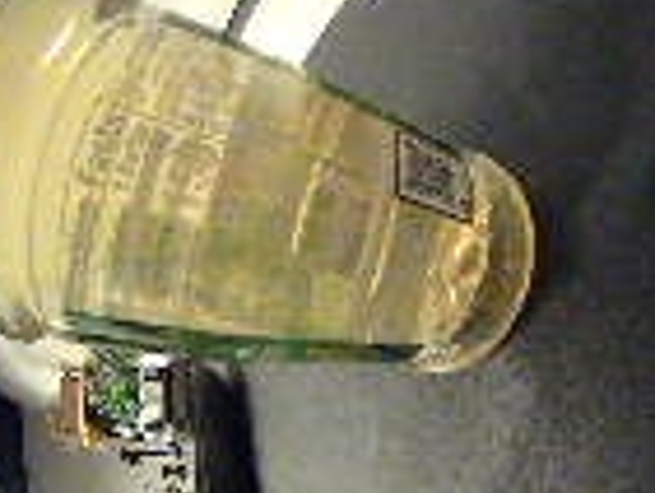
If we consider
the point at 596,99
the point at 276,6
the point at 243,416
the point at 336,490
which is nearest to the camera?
the point at 596,99

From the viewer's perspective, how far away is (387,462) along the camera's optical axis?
0.142 m

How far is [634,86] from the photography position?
0.071 meters

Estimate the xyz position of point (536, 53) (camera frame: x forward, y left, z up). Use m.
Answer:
(0.113, -0.074, 0.080)

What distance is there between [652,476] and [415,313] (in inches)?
2.72

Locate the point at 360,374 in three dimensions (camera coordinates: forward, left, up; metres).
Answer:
(0.176, -0.012, -0.062)

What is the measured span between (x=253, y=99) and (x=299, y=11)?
60.3cm

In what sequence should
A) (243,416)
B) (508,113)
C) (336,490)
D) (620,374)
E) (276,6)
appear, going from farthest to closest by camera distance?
(276,6), (243,416), (336,490), (508,113), (620,374)

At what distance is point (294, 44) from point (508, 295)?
63.7 centimetres

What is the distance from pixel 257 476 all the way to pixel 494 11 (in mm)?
417

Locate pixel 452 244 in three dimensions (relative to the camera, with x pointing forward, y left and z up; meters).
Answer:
(0.079, -0.028, 0.001)

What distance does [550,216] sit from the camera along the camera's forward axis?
90mm

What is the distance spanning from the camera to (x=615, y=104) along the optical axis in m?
0.076

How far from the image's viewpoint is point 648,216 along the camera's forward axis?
6.1 centimetres

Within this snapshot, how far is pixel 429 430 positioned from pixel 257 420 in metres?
0.264

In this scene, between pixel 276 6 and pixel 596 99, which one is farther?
pixel 276 6

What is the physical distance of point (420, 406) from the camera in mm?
129

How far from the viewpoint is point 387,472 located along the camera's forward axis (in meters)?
0.141

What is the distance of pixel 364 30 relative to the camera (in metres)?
0.348

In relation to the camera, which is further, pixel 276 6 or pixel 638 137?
pixel 276 6

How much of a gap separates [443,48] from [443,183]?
0.144 meters

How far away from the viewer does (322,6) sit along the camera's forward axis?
537mm
